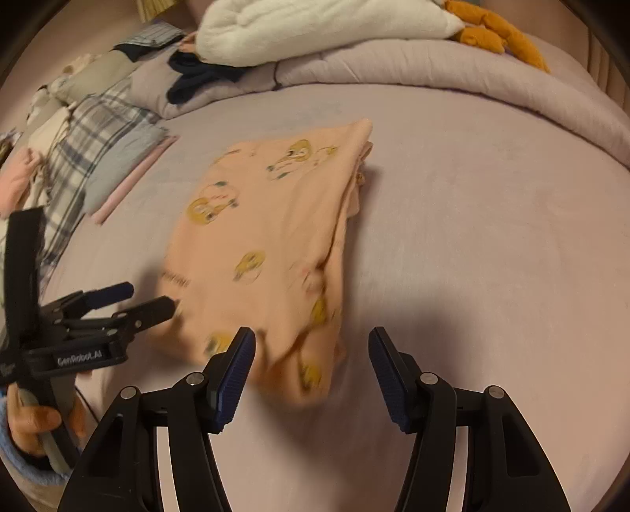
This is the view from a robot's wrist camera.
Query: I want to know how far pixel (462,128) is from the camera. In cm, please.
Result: 21.5 cm.
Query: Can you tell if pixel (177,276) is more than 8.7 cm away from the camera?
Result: Yes.
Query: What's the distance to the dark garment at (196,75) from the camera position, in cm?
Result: 40.7 cm.
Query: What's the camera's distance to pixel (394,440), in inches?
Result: 4.5 in.
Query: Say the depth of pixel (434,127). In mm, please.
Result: 226 mm.
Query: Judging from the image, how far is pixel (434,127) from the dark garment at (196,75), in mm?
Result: 556 mm.
